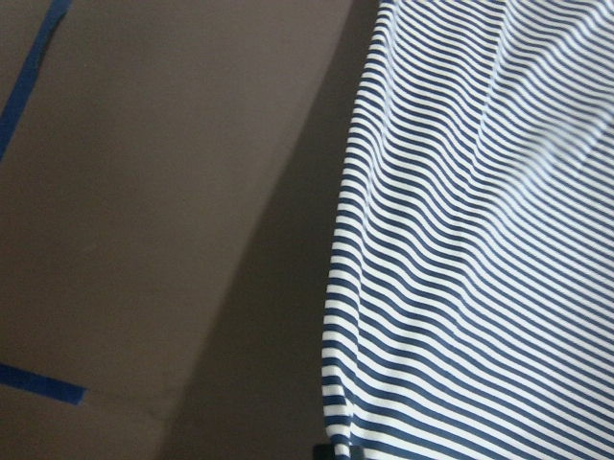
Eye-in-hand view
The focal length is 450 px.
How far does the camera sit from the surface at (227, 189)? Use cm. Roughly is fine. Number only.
27
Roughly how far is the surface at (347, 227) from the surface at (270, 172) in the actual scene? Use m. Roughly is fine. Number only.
0.09
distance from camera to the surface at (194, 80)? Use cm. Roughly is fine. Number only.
28
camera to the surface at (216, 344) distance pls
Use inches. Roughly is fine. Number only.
10
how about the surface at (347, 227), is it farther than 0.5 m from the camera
no
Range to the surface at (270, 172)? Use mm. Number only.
278
